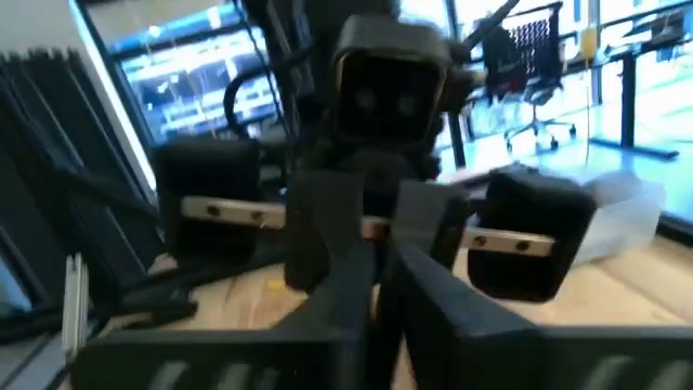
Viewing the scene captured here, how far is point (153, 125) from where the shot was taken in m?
3.260

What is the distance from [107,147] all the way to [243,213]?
3.306m

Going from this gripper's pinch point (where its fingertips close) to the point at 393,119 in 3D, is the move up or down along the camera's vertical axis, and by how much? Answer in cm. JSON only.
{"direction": "up", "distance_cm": 5.5}

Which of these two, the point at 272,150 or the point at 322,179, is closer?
the point at 322,179

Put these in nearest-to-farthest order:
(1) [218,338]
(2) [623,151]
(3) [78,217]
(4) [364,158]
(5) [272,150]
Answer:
(1) [218,338], (4) [364,158], (3) [78,217], (5) [272,150], (2) [623,151]

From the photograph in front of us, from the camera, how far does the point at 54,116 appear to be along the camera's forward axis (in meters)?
2.545

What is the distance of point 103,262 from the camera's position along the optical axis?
52.3 centimetres

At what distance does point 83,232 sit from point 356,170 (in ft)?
1.698

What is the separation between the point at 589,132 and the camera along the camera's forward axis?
3268 mm

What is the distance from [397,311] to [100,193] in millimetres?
546

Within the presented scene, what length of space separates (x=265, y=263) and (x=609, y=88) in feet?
13.088

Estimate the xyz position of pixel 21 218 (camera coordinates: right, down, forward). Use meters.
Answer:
(-2.279, 0.158, 2.380)

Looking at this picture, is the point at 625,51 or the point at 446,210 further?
the point at 625,51

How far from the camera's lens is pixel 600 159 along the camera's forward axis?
270.8cm

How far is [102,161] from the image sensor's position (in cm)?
274.4

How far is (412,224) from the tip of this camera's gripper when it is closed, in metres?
0.025

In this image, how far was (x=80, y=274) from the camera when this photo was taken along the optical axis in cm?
50.3

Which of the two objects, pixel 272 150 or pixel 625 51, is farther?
pixel 625 51

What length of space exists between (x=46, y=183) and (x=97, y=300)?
0.184 meters

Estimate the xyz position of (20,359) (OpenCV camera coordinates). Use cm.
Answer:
(-46.6, 22.9, 48.7)

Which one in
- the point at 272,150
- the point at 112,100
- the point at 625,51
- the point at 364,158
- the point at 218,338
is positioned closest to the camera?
the point at 218,338

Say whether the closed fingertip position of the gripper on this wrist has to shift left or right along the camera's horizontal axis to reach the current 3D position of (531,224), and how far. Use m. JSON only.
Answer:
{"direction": "right", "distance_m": 0.066}

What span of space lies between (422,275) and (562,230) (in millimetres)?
101

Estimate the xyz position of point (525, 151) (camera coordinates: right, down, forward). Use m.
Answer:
(1.645, -0.422, 3.343)

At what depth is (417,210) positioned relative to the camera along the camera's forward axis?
0.134m

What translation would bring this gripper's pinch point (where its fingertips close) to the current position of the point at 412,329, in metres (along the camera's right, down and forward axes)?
(0.004, 0.015, -0.023)

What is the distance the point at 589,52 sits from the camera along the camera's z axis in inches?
91.32
